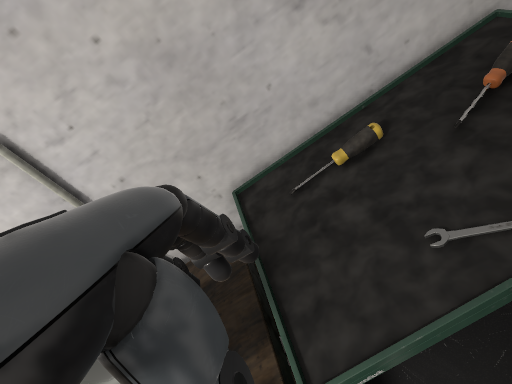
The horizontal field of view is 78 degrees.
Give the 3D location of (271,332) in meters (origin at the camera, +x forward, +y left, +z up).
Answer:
(0.577, -0.028, -0.255)

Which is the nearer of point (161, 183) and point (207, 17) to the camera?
point (207, 17)

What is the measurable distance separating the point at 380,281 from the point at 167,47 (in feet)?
1.672

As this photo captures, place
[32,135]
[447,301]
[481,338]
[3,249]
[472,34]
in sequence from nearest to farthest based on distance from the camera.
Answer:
[3,249] < [447,301] < [481,338] < [32,135] < [472,34]

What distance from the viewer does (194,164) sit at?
2.276 feet

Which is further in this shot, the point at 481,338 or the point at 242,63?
the point at 242,63

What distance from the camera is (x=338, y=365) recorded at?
0.395 m

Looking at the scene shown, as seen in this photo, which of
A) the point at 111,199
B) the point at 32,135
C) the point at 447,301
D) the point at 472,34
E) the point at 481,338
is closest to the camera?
the point at 111,199

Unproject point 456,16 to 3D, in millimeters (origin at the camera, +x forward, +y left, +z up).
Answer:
(657, -414, 362)

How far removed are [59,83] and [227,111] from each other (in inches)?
11.70

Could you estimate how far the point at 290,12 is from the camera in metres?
0.573

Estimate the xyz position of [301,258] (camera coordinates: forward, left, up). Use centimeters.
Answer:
(52.9, -7.6, -11.1)

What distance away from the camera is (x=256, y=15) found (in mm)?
562

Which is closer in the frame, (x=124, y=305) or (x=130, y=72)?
(x=124, y=305)

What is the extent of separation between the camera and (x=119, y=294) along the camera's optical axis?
76 mm

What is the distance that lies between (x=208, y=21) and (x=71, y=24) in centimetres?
21.7

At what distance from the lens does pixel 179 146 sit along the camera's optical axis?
662 mm

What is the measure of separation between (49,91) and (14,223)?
12.01 inches

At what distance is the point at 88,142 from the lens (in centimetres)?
61.1

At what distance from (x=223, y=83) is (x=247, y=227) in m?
0.285

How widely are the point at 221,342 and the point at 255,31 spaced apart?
0.589m

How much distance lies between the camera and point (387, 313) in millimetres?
403

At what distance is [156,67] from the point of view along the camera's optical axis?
56.8 cm
